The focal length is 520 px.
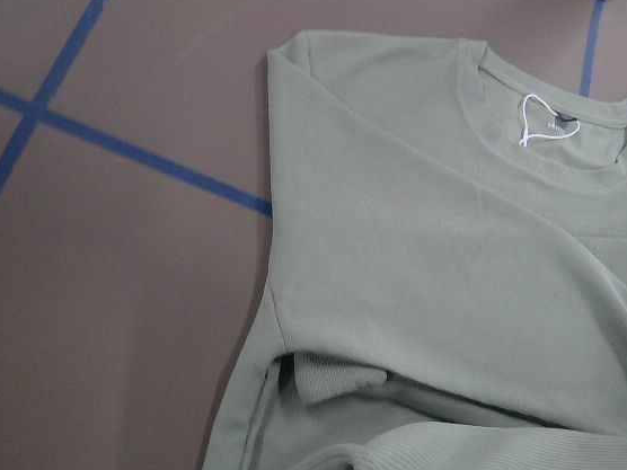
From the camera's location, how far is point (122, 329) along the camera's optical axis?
0.316 meters

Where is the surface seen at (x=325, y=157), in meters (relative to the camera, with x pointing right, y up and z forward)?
(0.009, 0.058, 0.390)

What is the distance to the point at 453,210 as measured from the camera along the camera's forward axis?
40.7 cm

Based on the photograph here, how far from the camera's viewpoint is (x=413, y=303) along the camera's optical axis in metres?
0.375

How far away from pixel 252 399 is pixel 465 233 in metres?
0.203

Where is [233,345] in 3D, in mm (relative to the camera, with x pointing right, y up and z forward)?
(-51, -70, 333)

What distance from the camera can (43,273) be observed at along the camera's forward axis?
0.312 m

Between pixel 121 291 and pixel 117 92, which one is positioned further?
pixel 117 92

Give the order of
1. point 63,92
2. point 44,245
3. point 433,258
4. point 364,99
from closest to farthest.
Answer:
point 44,245, point 63,92, point 433,258, point 364,99

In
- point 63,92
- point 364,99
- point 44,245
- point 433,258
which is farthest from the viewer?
point 364,99

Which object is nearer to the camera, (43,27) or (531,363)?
(43,27)

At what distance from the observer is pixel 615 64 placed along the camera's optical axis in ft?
1.687

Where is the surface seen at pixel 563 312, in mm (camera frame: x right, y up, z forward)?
(198, -62, 411)

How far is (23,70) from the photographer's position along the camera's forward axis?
1.121 feet

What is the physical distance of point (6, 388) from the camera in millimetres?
291

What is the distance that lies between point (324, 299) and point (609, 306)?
0.246 m

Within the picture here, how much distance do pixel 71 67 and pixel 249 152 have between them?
0.129 metres

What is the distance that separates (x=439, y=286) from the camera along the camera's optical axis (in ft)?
1.260

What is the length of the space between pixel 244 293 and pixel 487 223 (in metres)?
0.201

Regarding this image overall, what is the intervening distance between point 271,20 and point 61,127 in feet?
0.577

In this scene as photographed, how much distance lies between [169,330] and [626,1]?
558mm

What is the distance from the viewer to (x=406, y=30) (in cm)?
44.7

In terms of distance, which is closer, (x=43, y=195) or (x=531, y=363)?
(x=43, y=195)
